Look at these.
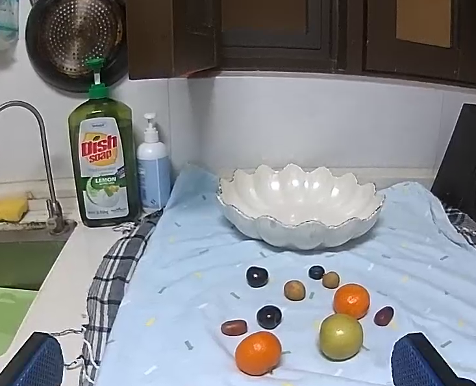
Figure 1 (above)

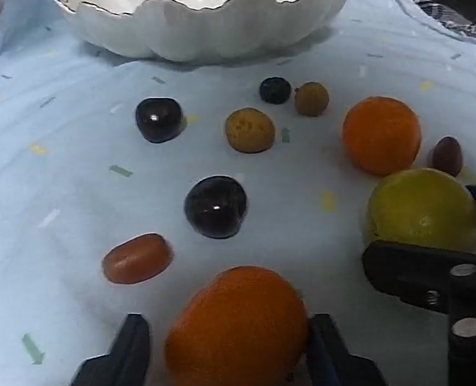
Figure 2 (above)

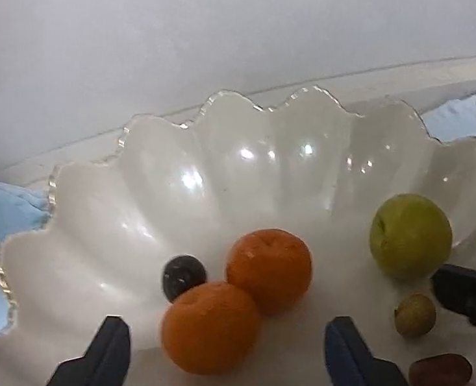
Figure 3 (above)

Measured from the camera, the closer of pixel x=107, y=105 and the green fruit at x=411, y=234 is the green fruit at x=411, y=234.
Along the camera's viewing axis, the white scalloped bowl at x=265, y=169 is 27.1cm out.
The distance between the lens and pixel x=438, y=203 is 23.0cm.
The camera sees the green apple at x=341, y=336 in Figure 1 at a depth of 37.4cm.
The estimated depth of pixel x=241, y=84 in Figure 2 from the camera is 29.2cm.
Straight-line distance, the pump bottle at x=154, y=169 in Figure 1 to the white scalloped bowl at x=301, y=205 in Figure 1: 28.4cm.
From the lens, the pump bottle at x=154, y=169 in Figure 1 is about 71.6cm away.
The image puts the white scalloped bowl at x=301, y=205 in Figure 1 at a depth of 76.1cm.
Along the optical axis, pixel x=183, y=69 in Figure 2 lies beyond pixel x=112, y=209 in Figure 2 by 12.5cm.
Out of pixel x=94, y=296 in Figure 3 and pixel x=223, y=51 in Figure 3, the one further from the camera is pixel x=223, y=51 in Figure 3.
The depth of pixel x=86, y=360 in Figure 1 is 37.3cm.
